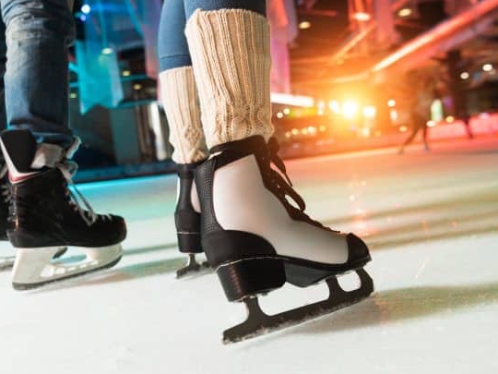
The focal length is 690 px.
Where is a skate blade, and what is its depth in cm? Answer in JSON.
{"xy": [299, 313], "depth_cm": 88.2}
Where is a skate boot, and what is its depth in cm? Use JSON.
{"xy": [270, 237], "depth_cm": 90.6}
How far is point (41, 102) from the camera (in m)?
1.287
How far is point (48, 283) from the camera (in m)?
1.295
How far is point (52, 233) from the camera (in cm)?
124.7
